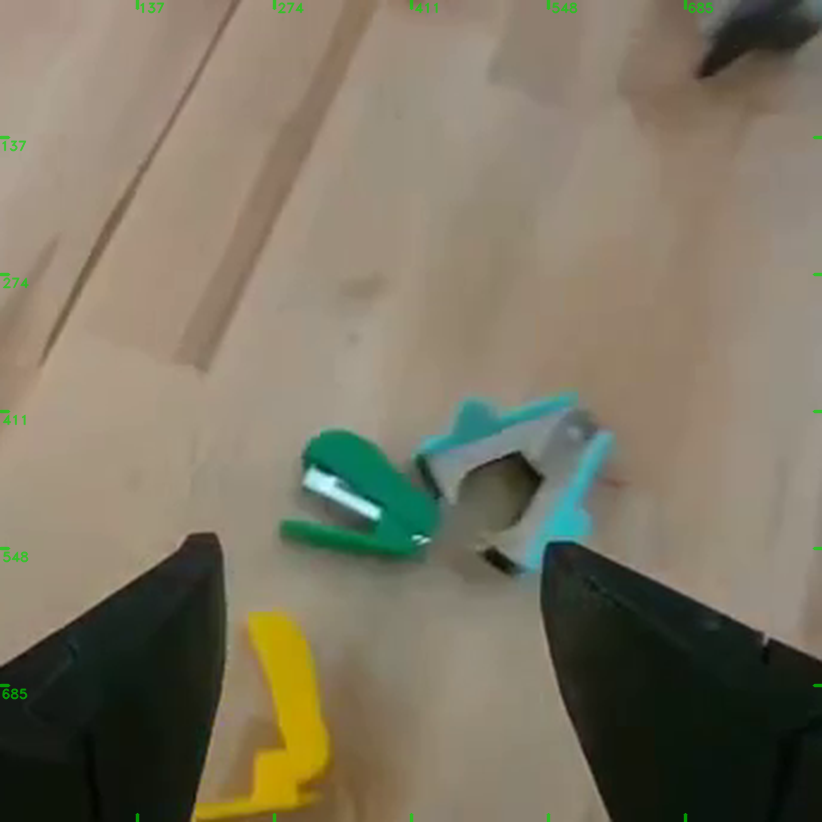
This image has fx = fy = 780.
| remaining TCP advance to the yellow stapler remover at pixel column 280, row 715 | 75 mm |
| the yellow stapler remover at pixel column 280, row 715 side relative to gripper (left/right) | left |
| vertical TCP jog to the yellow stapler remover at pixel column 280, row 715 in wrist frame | 87 mm down |
